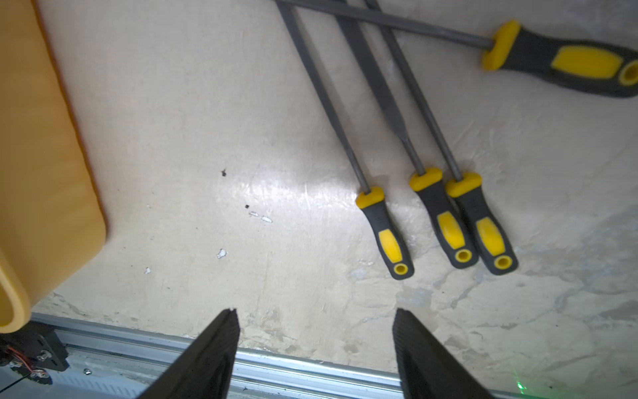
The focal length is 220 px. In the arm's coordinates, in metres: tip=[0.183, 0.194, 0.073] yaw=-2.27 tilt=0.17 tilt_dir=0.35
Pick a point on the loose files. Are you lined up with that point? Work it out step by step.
Loose files: at (379, 221)
Going straight down, the gripper lands at: (331, 239)
Offset right in the image ≈ 0.030 m
Offset up in the image ≈ 0.022 m
Image right, in the arm's axes = (cos(yaw), sin(yaw)) = (cos(-2.27), sin(-2.27)) = (-0.644, -0.765)
Image up, in the arm's axes = (-sin(yaw), cos(yaw)) = (0.765, -0.644)
Move = offset right × image right + offset up × image up = 0.030 × (-0.644, -0.765) + 0.022 × (0.765, -0.644) = (-0.002, -0.037) m
Target = tip + move = (0.183, 0.194) + (-0.002, -0.037) = (0.181, 0.157) m
Length of the move = √((-0.002)² + (-0.037)²) = 0.037 m
Lined up (within 0.02 m)? 0.037 ≥ 0.02, so no
